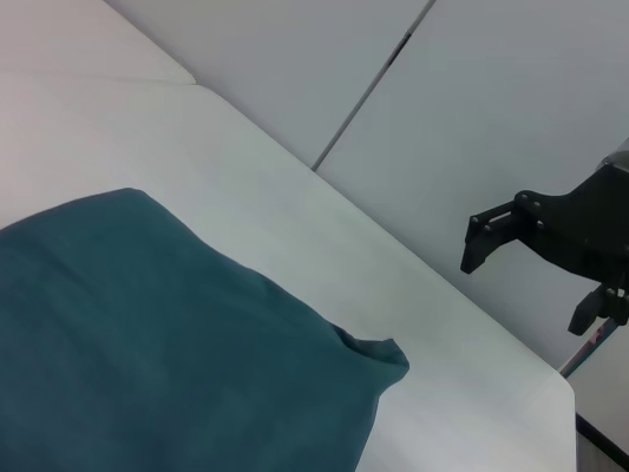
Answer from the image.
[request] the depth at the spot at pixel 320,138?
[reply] ~0.880 meters.
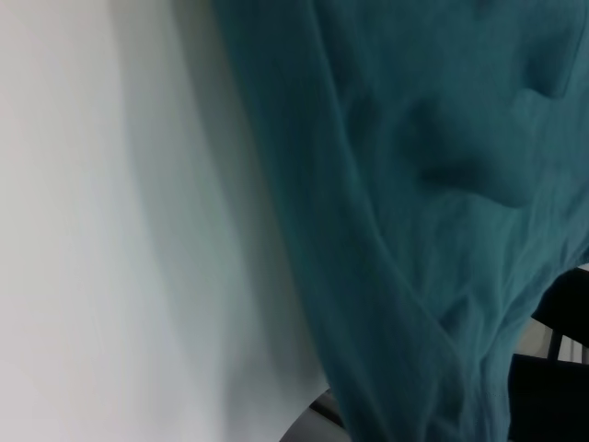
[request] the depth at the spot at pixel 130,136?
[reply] ~0.194 meters.
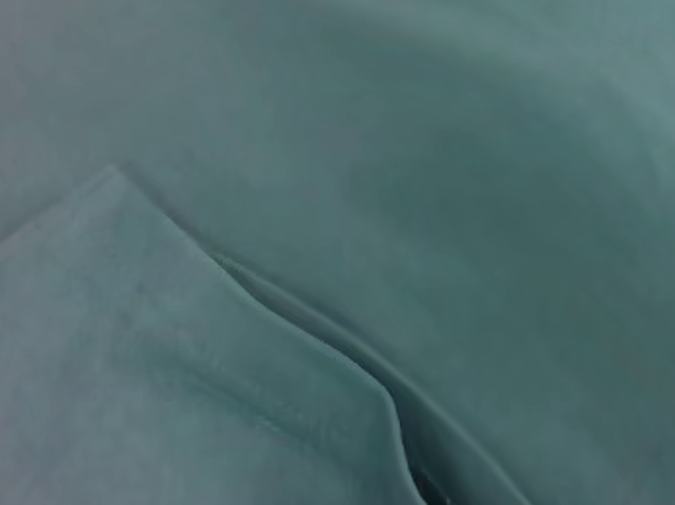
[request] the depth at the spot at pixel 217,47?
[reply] ~0.295 meters.
